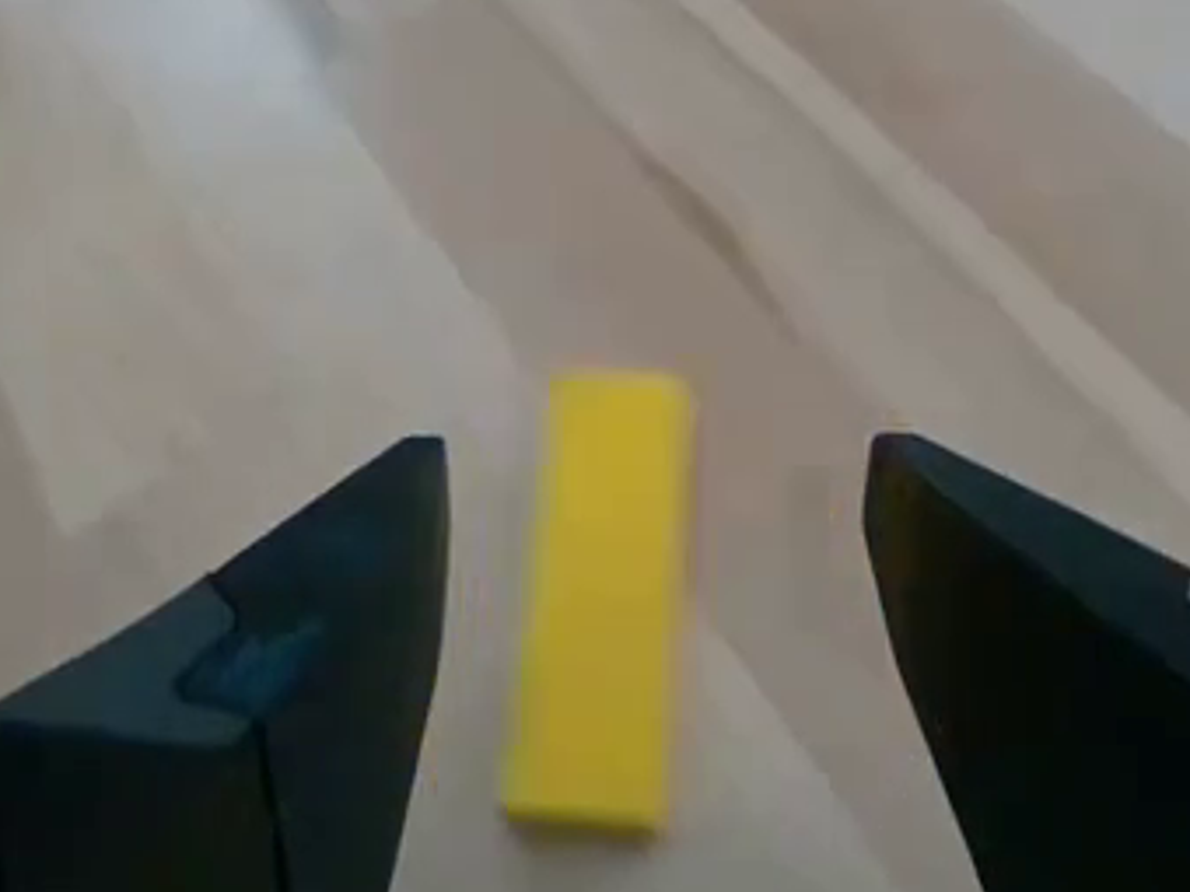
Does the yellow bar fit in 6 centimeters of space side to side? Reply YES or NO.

YES

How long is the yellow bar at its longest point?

7.5 centimeters

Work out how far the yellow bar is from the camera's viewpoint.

17.2 centimeters

